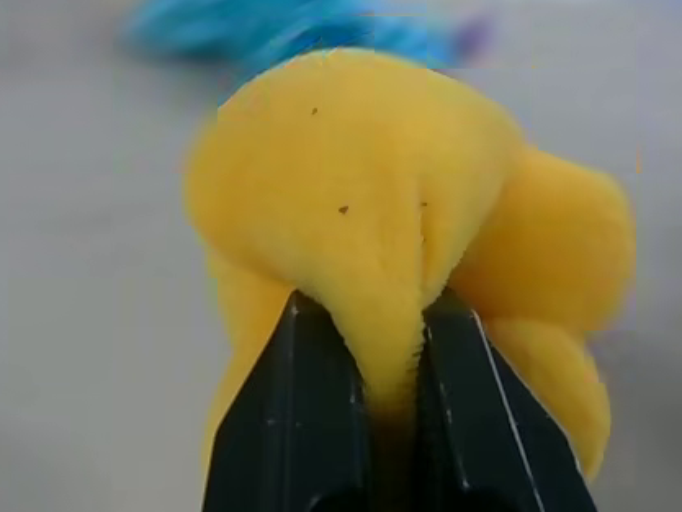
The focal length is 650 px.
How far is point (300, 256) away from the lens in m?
0.076

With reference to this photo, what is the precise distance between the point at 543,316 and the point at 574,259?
1.1cm

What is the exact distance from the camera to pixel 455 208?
0.082 m

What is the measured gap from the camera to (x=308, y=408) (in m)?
0.062

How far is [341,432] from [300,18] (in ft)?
1.195

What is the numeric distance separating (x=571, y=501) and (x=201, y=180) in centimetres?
6.3

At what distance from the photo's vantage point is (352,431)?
6.1 centimetres

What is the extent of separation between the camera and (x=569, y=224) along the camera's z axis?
105 millimetres

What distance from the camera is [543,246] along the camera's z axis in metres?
0.103

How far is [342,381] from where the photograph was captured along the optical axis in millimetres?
64

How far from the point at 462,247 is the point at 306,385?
0.031 meters

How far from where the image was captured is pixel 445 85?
0.322 ft

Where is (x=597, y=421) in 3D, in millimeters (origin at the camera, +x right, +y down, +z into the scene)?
(39, 25, 99)

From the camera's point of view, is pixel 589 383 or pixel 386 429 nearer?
pixel 386 429

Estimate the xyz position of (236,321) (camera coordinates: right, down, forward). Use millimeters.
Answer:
(-15, 10, 94)

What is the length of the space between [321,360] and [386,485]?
0.015 m

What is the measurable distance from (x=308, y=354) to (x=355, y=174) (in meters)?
0.023

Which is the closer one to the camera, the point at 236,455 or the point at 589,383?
the point at 236,455

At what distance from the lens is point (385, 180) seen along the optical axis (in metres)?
0.076

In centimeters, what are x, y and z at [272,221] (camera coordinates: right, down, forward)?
(-0.9, -0.4, 8.0)
